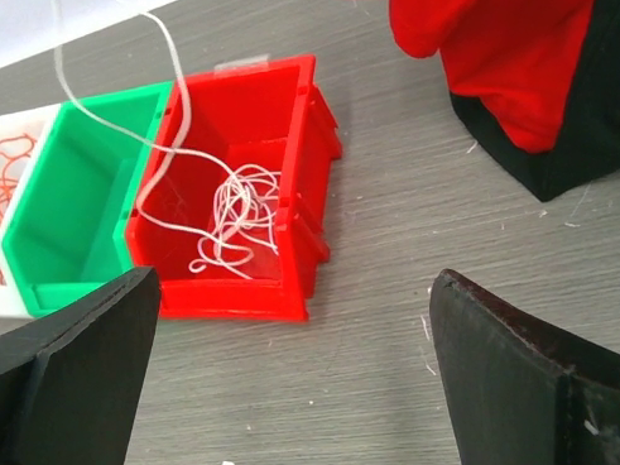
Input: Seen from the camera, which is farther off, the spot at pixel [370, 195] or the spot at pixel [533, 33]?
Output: the spot at pixel [370, 195]
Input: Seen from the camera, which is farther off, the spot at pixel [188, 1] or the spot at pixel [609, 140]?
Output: the spot at pixel [188, 1]
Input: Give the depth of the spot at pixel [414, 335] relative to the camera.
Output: 0.343 metres
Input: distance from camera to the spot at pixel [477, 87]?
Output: 0.335 metres
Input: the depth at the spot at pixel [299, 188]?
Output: 0.355 metres
